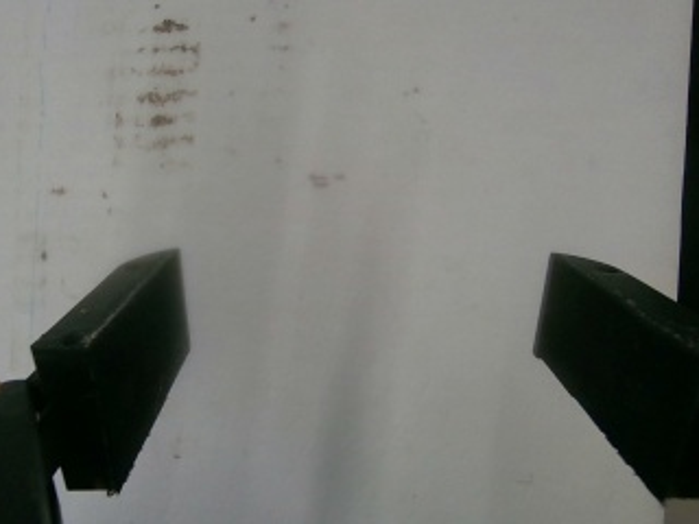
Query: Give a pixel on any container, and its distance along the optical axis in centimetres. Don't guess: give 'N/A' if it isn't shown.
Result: N/A
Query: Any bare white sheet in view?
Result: yes
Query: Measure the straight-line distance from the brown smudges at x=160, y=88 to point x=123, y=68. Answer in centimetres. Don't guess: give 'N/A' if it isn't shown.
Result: Approximately 2.1 cm.
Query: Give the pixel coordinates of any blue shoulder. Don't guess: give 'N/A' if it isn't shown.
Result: N/A
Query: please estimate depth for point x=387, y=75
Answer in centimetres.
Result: 22.1 cm from the camera.
